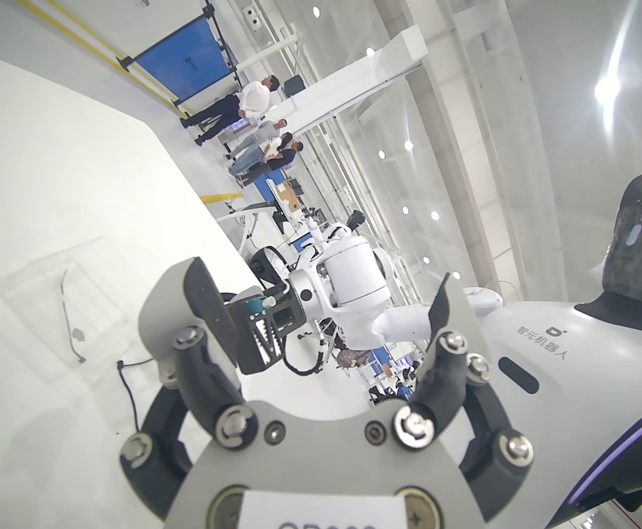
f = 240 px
<question>Which one is deeper in the image, the point at (x=319, y=48) or the point at (x=521, y=191)?</question>
<answer>the point at (x=319, y=48)</answer>
<question>Out of the point at (x=276, y=197) and the point at (x=194, y=166), which one is the farther away?</question>
<answer>the point at (x=194, y=166)</answer>
<question>If you measured straight from the point at (x=276, y=197) to the point at (x=113, y=123) with a ruler, what would you get?</question>
<answer>1.81 m</answer>
<question>Who is nearer to the camera, the point at (x=172, y=57) or the point at (x=82, y=81)?</question>
<answer>the point at (x=82, y=81)</answer>
<question>Tell me how far into the scene the point at (x=113, y=123) sits, measured from the camera.</question>
<answer>0.45 m</answer>
<question>So how far is the point at (x=172, y=57) from the point at (x=319, y=48)?</question>
<answer>2.99 m</answer>
<question>How far from the point at (x=82, y=81) is the point at (x=194, y=166)?</question>
<answer>1.40 m</answer>
